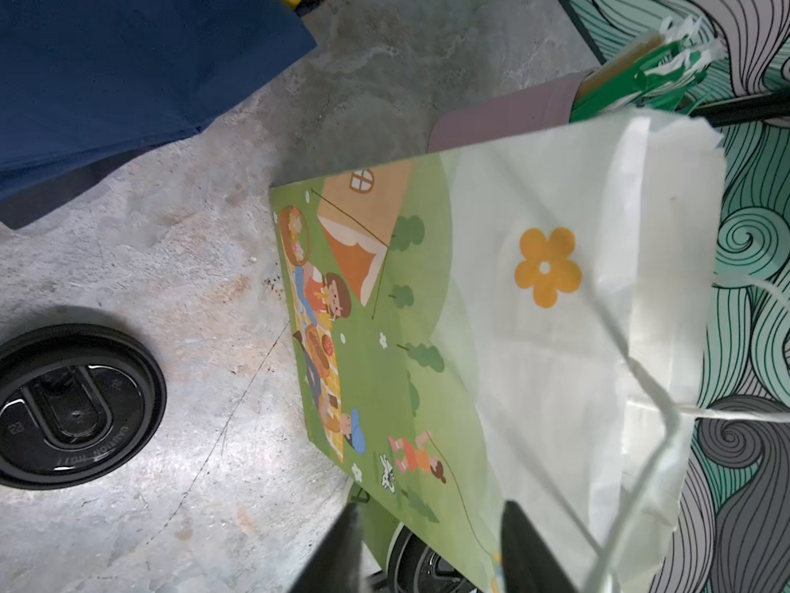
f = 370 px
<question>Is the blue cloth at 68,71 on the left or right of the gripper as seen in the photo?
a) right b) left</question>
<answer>b) left</answer>
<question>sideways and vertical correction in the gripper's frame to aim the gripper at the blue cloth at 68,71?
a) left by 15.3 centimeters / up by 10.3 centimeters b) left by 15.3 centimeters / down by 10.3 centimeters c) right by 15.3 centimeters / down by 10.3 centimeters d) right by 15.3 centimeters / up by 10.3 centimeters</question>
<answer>a) left by 15.3 centimeters / up by 10.3 centimeters</answer>
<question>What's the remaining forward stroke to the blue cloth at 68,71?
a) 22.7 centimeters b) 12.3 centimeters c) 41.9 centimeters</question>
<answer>b) 12.3 centimeters</answer>
